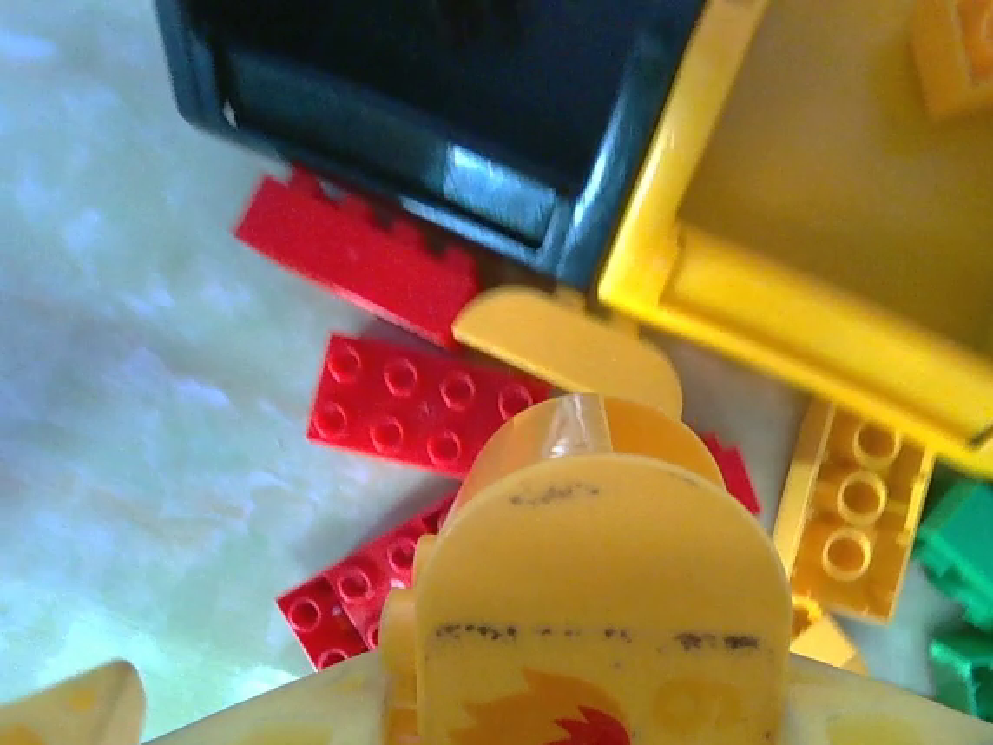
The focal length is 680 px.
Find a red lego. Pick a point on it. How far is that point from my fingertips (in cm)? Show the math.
Where the fingertips would meet: at (573, 682), depth ~ 9.3 cm
Red lego: at (368, 256), depth ~ 17.7 cm
Forward = object depth - fingertip depth = 17.7 - 9.3 = 8.4 cm
Right of the fingertips ~ -5.2 cm
Down from the fingertips ~ -7.9 cm
Distance = sqrt(forward**2 + right**2 + down**2) = sqrt(8.4**2 + (-5.2)**2 + (-7.9)**2) = 12.6 cm
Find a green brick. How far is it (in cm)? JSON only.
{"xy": [978, 547], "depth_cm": 17.5}
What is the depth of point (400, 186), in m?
0.175
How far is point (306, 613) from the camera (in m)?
0.188
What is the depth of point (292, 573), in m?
0.208
